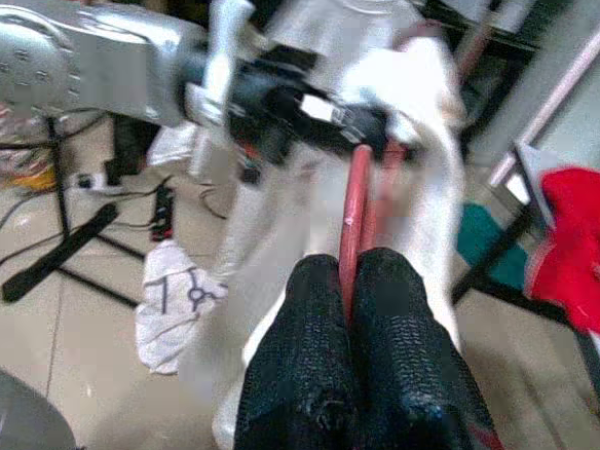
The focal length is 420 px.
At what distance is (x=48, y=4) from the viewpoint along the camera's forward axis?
0.718 feet

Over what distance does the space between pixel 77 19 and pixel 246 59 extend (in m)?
0.09

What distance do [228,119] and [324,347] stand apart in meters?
0.20

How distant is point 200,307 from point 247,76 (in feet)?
2.78

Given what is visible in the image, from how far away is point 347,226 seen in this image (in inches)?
3.52

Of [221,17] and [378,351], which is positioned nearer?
[378,351]

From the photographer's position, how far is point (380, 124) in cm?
23.2

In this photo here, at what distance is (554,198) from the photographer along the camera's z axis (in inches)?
19.97

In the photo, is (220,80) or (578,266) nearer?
(220,80)

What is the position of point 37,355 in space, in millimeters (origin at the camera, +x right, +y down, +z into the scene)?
(-552, 276, 874)

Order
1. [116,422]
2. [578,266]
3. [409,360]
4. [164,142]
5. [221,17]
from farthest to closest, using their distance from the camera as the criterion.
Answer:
[116,422], [164,142], [578,266], [221,17], [409,360]

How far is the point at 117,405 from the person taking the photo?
2.769 feet

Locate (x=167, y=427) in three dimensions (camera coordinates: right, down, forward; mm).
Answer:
(-268, 413, 838)

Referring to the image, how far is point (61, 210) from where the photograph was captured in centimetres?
97.7

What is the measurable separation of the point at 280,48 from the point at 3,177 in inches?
49.68

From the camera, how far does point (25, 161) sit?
1.17m

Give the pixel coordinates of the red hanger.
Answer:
(353,207)

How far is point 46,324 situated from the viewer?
3.037ft
